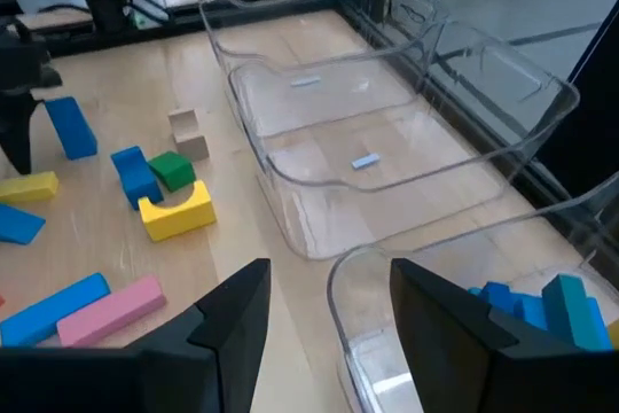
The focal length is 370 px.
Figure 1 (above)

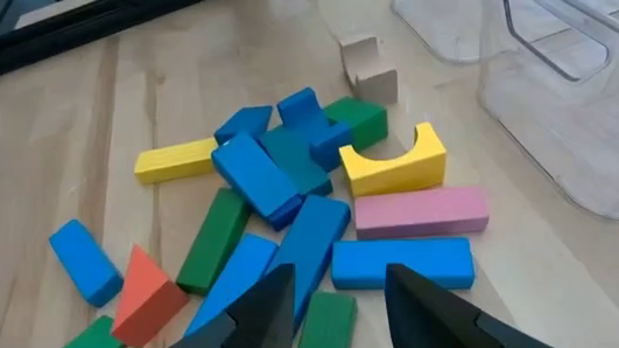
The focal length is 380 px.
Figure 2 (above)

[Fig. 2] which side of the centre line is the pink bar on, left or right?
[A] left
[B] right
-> [B]
